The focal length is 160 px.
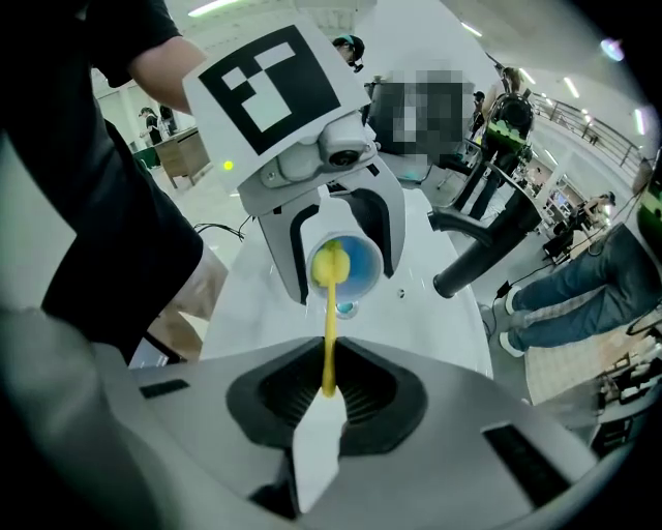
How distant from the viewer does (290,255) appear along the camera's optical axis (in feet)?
0.423

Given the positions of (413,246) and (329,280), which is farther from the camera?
(413,246)

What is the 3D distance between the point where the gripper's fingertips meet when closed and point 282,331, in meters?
0.118

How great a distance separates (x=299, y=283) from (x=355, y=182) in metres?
0.098

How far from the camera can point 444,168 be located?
36.62 inches

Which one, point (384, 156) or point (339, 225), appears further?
point (384, 156)

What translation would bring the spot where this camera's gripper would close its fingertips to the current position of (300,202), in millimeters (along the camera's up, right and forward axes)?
(99, -17, 9)

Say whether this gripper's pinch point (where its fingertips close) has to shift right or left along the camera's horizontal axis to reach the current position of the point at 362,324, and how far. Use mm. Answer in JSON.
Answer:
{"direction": "right", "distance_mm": 54}

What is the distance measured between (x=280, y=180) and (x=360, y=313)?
0.206m

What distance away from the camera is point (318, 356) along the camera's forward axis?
0.251 feet

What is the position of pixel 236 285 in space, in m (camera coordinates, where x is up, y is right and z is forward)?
(-0.038, -0.149, 0.222)

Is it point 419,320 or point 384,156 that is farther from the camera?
point 384,156

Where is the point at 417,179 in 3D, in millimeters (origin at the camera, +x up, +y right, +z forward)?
(918, 972, 1512)

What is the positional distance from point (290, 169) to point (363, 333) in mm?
217

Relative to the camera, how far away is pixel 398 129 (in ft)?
5.677

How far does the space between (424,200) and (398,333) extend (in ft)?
1.192

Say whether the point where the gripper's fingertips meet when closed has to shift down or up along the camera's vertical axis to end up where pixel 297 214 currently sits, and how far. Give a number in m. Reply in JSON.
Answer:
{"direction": "up", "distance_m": 0.089}

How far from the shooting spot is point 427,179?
1.608m

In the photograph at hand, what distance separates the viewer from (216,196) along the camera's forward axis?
1520 mm

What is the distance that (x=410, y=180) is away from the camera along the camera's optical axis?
4.898 ft

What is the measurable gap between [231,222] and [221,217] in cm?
15.1

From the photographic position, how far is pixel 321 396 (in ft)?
0.508

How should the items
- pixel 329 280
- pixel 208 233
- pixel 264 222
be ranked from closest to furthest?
1. pixel 264 222
2. pixel 329 280
3. pixel 208 233

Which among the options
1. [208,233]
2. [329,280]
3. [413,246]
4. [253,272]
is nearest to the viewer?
[329,280]

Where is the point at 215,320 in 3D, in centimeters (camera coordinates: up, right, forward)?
(-8.5, -16.4, 18.4)

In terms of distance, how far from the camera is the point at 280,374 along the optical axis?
0.155ft

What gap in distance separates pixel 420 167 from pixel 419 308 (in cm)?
237.0
